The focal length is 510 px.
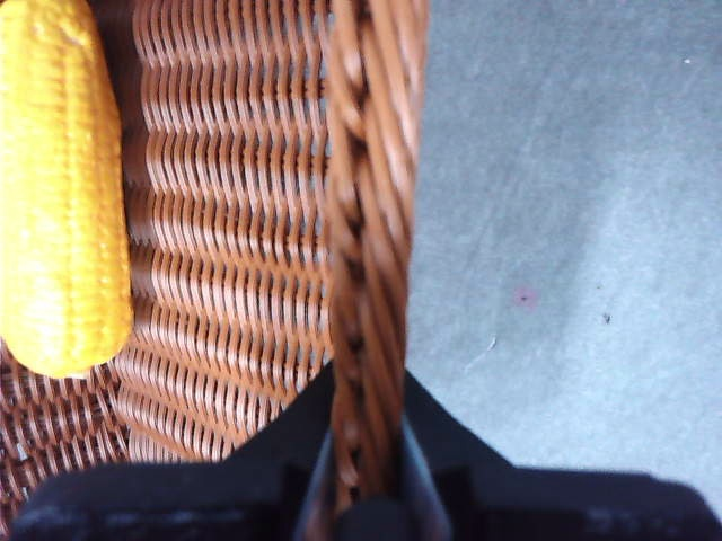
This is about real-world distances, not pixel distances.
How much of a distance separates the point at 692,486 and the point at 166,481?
0.280 m

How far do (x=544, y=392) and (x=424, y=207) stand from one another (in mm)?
110

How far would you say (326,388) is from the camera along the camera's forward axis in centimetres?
10.8

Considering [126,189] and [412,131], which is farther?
[126,189]

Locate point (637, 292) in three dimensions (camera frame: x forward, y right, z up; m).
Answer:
(0.237, 0.124, -0.011)

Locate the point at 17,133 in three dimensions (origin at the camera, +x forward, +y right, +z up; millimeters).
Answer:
(178, -123, 47)

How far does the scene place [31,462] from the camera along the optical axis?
0.750 feet

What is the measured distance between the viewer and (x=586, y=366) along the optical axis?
24.9 cm

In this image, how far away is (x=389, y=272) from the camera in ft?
0.290

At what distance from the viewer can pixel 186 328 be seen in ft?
0.662

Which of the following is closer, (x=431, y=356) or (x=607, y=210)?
(x=607, y=210)

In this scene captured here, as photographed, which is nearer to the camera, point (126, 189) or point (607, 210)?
point (126, 189)

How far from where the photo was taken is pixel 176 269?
0.655 feet

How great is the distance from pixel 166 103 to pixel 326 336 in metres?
0.107

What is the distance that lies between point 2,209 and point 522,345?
226 millimetres

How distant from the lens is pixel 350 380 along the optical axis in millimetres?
93

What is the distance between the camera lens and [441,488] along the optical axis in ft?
0.208
